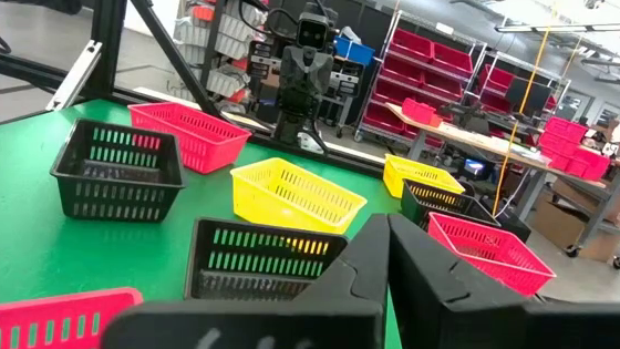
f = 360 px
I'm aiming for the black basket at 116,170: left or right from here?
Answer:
left
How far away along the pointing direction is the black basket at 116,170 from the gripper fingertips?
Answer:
30.7 cm
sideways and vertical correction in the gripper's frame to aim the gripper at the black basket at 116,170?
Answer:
left 29.6 cm, down 10.1 cm
